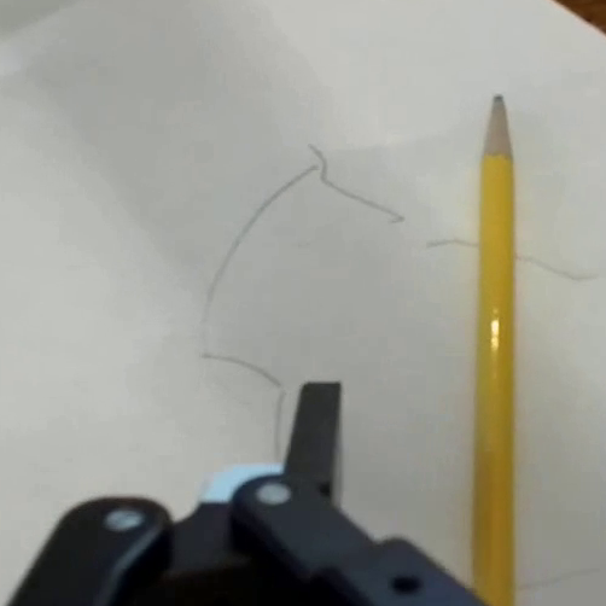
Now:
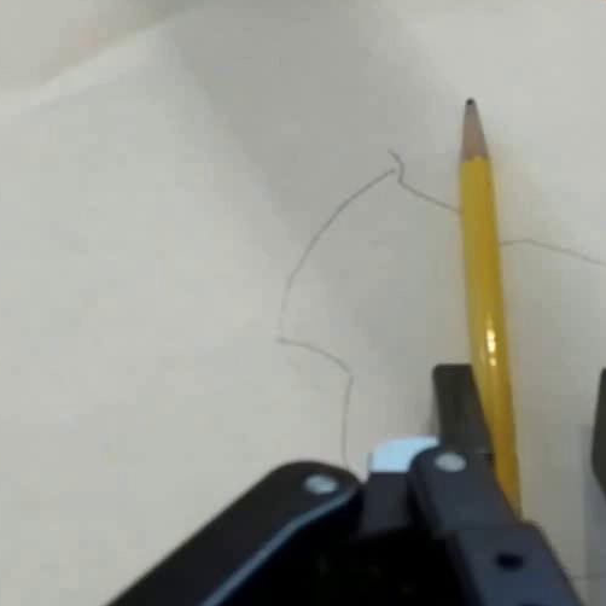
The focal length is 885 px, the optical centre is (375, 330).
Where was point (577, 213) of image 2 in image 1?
[393, 134]
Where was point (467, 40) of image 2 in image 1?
out of view
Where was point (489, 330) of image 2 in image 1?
moved
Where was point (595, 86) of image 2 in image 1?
[408, 6]
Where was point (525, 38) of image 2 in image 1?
out of view
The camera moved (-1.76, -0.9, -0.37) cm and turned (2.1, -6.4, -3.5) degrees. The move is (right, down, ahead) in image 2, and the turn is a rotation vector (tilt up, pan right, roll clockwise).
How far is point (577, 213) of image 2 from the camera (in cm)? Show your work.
Match in image 1: (393, 134)
Lens distortion: small
Corrected for the turn = (393, 134) rotated by (-2.1, 6.4, 3.5) degrees = (503, 171)
Disparity in x = 503 - 577 = -74 px
Pixels from centre = 503 - 375 = 128 px
Depth = (focal length * move right - pixels from centre * move ahead) / disparity = (885 * (-1.76) - 128 * (-0.37)) / (-74) = (-1557.6 - (-47.36)) / (-74) = -1510.24 / (-74) = 20.4 cm
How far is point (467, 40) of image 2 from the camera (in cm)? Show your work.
Match in image 1: out of view, so can't triangulate
Depth: about 22.1 cm
